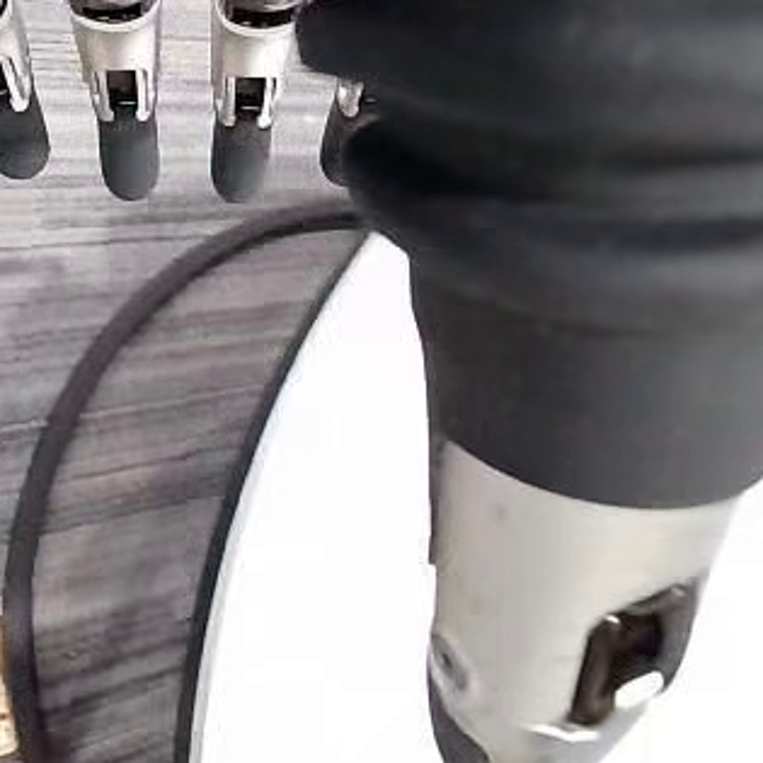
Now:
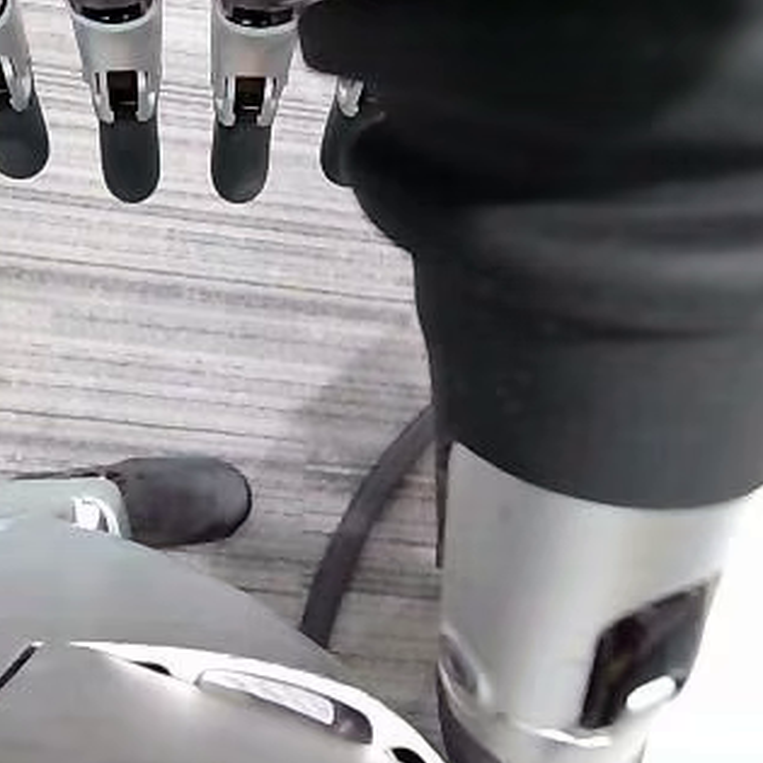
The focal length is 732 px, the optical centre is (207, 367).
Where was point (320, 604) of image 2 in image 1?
[20, 555]
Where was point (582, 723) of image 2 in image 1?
on the gripper
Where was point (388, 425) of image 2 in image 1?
[58, 374]
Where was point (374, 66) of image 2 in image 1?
on the gripper
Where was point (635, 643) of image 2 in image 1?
on the gripper
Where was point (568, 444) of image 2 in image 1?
on the gripper
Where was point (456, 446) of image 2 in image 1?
on the gripper
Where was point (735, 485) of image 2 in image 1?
on the gripper
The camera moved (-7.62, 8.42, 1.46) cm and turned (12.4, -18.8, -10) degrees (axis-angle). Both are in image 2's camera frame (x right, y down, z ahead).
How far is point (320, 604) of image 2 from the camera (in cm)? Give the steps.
Same point in image 1: (20, 555)
Lens distortion: small
With the camera's turn undone = (20, 555) rotated by (-12.4, 18.8, 10) degrees = (214, 710)
Parallax in x = 214 − 320 = -106 px
Pixels from centre = 214 − 207 = 7 px
Depth = (focal length × move right − pixels from centre × move ahead) ÷ parallax = (732 × (-7.62) − 7 × 1.46) ÷ (-106) = (-5577.84 − 10.22) ÷ (-106) = -5588.06 ÷ (-106) = 52.7 cm
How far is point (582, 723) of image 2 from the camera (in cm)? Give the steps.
Same point in image 1: it moves with the camera, so can't triangulate
Depth ≈ 8.1 cm
